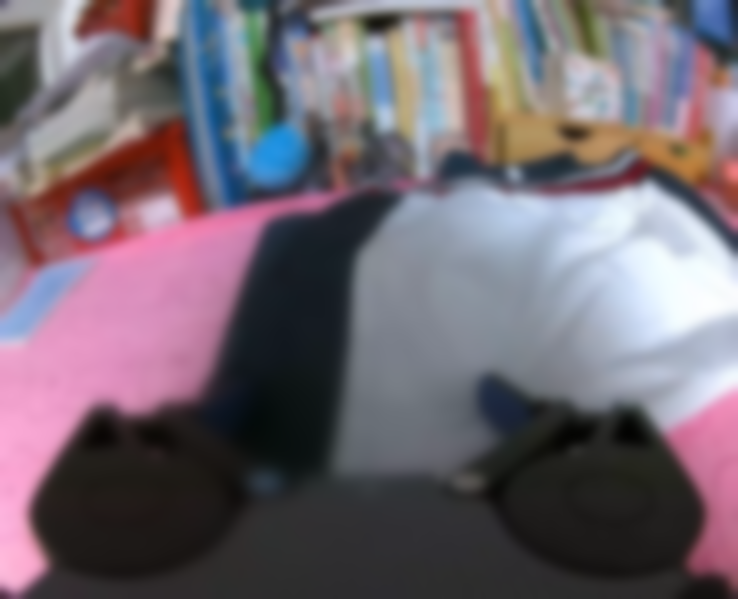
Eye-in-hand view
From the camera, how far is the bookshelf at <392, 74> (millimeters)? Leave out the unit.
363
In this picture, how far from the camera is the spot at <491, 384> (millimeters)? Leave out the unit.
116
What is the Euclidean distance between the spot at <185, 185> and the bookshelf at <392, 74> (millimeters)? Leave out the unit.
284
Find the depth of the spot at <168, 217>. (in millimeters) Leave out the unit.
367
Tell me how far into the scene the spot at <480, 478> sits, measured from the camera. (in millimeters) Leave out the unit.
61
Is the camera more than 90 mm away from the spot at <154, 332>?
Yes
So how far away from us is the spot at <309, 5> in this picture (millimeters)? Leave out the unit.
286
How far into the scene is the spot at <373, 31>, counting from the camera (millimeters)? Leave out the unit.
336
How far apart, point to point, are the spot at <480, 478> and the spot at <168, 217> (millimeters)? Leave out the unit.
429
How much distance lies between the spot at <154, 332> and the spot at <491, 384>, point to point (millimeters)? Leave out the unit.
223
